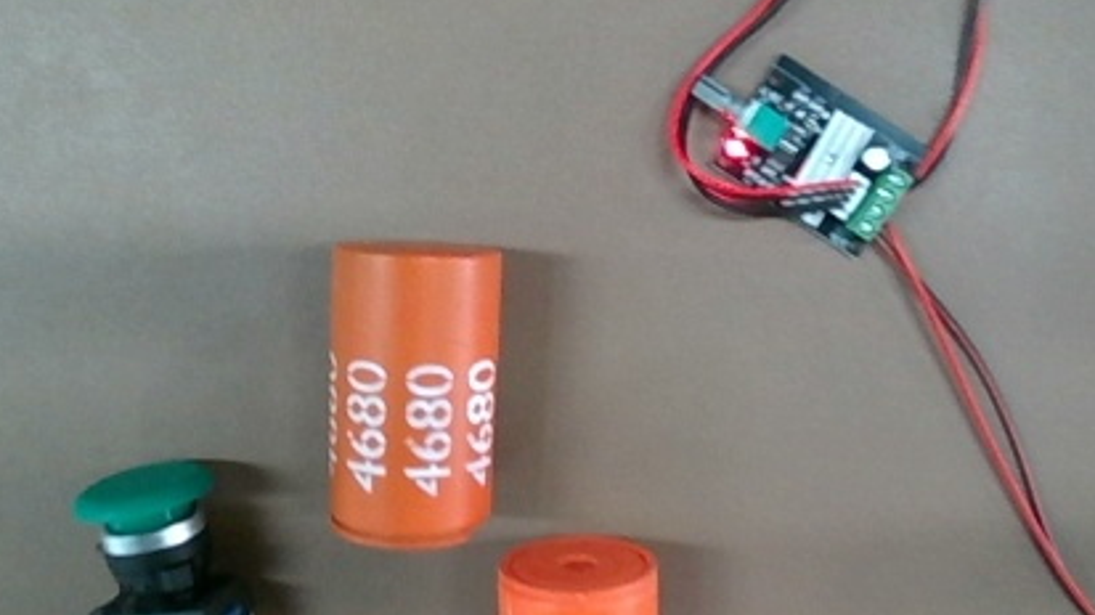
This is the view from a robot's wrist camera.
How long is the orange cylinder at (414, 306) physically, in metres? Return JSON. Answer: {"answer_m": 0.08}
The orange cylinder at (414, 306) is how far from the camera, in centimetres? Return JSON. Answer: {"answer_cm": 26}
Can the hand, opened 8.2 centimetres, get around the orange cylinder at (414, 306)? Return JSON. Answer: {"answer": true}
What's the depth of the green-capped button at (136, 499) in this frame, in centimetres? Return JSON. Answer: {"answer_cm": 29}
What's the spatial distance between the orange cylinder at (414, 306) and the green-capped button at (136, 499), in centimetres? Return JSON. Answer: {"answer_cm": 10}
